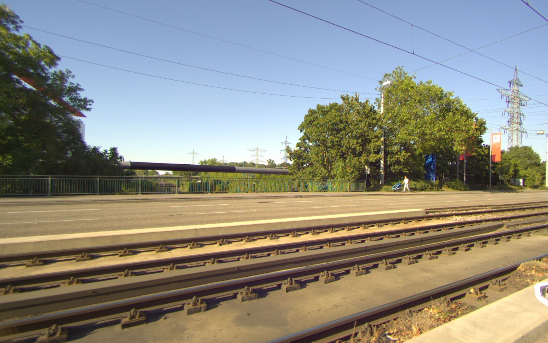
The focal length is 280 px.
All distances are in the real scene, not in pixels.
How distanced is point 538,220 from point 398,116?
24004mm

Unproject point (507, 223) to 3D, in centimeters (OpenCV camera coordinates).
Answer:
(789, 163, 960)

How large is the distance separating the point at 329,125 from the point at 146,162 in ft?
76.1

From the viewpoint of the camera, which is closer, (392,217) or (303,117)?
(392,217)

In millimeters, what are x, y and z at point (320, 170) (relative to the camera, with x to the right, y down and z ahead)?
(5257, -380, 32847)

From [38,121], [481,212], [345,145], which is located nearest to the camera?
[481,212]

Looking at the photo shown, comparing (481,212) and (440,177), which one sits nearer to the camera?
(481,212)

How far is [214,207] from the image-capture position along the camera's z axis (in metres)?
13.2

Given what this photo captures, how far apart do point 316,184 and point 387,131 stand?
1131cm

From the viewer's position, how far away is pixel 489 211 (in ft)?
45.8

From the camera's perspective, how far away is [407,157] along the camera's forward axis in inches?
1424

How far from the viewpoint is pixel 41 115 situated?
20.0 m

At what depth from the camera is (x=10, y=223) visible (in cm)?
831

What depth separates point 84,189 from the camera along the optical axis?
20621 millimetres

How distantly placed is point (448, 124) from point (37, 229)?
3723cm

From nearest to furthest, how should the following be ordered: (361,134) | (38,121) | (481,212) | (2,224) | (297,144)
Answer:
(2,224) → (481,212) → (38,121) → (361,134) → (297,144)

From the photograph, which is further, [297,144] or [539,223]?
[297,144]

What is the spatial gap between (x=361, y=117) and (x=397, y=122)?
168 inches

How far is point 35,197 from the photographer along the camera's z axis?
1495 centimetres

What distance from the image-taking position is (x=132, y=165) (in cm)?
3444

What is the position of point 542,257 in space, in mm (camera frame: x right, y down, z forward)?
(5206, 1573, 5496)

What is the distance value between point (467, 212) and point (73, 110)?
26802 millimetres

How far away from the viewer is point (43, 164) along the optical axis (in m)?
18.5
